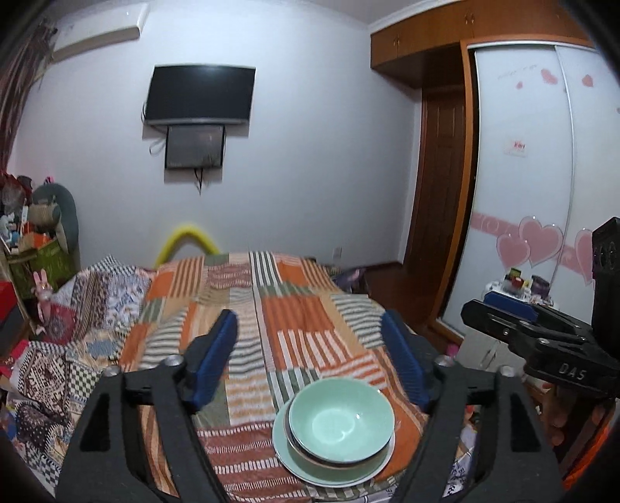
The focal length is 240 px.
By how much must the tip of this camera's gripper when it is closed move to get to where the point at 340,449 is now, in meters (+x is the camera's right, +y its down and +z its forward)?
(0.041, 0.241, 0.111)

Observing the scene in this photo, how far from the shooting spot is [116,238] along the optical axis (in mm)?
1261

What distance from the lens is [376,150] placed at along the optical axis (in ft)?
6.589

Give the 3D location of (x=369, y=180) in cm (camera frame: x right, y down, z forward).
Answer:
(53.2, -63.9, 207.1)

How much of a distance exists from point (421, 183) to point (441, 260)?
2.650 feet

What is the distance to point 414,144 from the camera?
2161 mm

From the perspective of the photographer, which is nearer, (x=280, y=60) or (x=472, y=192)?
(x=472, y=192)

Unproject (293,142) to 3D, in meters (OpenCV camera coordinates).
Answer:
(-0.133, -0.810, 1.653)

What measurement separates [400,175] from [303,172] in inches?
42.77

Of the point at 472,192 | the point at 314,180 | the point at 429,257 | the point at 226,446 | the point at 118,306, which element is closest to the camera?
the point at 226,446

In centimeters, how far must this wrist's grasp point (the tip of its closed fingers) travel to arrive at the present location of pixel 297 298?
54.6

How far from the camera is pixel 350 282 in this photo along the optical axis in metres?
1.740

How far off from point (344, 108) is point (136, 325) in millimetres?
2012

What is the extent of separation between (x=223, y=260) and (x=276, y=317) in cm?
48.0

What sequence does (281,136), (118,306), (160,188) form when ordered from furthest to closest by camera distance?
1. (281,136)
2. (160,188)
3. (118,306)

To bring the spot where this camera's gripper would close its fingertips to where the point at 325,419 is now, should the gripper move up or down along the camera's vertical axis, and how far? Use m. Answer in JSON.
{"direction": "down", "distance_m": 0.221}

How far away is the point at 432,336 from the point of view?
1.397 metres

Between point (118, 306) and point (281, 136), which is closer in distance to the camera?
point (118, 306)

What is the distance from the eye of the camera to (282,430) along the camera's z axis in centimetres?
28.6

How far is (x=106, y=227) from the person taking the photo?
3.940 feet

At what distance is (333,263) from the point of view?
2.191 meters

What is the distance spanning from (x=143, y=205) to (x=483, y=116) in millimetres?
2249

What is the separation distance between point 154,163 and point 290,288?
4.264 ft

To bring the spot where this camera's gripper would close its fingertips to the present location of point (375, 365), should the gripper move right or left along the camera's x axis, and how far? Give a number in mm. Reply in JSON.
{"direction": "right", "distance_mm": 133}

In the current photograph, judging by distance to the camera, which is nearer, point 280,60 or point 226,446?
point 226,446

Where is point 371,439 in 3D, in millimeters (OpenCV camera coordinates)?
(83, 258, 240)

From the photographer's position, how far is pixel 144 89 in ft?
3.373
